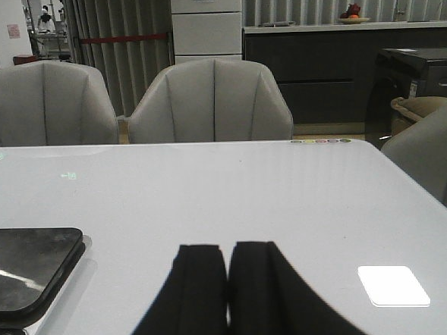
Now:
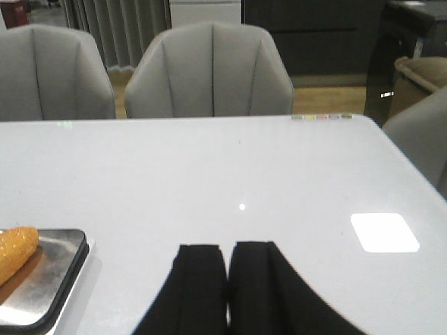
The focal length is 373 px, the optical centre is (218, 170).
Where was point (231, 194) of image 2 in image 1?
[231, 204]
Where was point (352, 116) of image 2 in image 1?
[351, 140]
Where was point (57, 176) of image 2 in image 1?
[57, 190]
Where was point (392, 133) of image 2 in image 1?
[391, 153]
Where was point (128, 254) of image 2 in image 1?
[125, 256]
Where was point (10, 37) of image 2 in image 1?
[21, 71]
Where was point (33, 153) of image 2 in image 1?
[34, 170]
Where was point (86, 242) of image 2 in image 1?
[82, 241]
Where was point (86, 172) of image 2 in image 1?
[87, 186]
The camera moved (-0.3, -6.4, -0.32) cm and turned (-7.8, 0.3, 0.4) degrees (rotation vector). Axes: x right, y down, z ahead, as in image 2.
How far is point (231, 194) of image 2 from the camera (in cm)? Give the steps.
Same point in image 1: (231, 204)
Lens distortion: small
Corrected for the turn = (231, 204) rotated by (7.8, -0.3, -0.4) degrees = (229, 153)
Disparity in y = 153 − 194 = -41 px
Pixels from centre = 153 − 170 = -17 px
Depth = (focal length × move down − pixels from centre × move ahead) / disparity = (373 × (-6.4) − (-17) × (-0.32)) / (-41) = (-2387.2 − 5.44) / (-41) = -2392.64 / (-41) = 58.4 cm
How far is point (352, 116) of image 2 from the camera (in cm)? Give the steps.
Same point in image 1: (351, 140)
Lens distortion: small
Corrected for the turn = (351, 140) rotated by (7.8, -0.3, -0.4) degrees = (351, 87)
Disparity in y = 87 − 116 = -29 px
Pixels from centre = 87 − 170 = -83 px
Depth = (focal length × move down − pixels from centre × move ahead) / disparity = (373 × (-6.4) − (-83) × (-0.32)) / (-29) = (-2387.2 − 26.56) / (-29) = -2413.76 / (-29) = 83.2 cm
